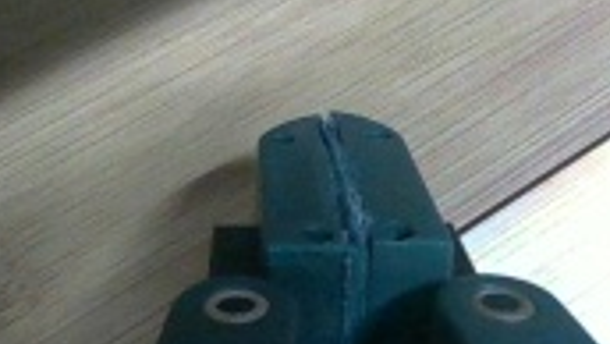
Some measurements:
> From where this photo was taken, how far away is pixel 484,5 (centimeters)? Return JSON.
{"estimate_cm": 13.3}
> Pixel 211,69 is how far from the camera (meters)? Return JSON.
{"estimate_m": 0.128}
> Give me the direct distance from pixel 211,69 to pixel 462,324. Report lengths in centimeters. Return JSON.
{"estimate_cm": 7.1}
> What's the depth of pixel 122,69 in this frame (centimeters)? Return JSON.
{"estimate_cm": 12.7}
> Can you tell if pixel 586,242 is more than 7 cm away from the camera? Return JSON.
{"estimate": true}
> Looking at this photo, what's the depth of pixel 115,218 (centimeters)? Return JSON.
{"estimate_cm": 11.7}
